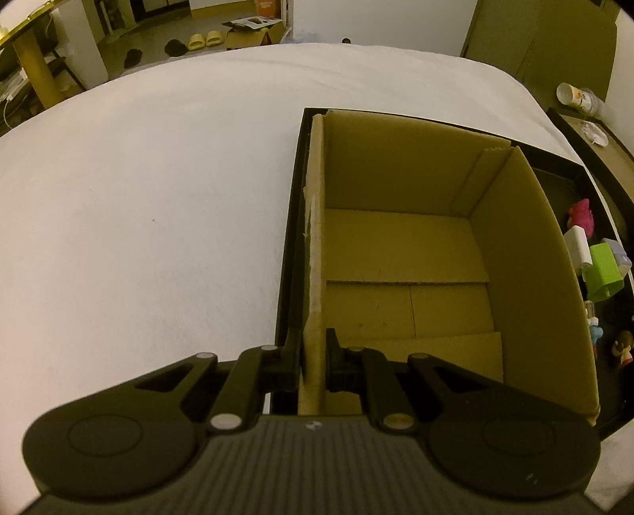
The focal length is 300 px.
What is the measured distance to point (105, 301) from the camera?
215 mm

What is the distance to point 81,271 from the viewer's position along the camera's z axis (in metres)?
0.23

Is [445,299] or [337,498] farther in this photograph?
[445,299]

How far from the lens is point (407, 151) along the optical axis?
18.9cm

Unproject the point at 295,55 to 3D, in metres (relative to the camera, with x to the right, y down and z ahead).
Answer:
(-0.027, -0.349, 0.405)

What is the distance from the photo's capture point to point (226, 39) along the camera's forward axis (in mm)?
1079

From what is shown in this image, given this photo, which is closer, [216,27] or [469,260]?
[469,260]

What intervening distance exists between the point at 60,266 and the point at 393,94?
1.538ft

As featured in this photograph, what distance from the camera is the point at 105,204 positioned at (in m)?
0.26

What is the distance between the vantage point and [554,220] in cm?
13.7

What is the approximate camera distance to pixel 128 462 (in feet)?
0.13

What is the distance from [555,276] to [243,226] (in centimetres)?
24.2

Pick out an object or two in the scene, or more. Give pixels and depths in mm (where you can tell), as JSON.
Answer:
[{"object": "empty open cardboard box", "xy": [400, 253], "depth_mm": 226}, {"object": "small brown figurine", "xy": [622, 349]}, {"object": "white bed", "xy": [138, 197], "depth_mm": 267}]

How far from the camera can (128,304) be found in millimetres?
215

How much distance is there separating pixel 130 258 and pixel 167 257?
0.04 meters

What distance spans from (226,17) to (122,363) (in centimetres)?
241.9

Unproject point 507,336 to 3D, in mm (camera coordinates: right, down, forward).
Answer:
(149, 55, 185)
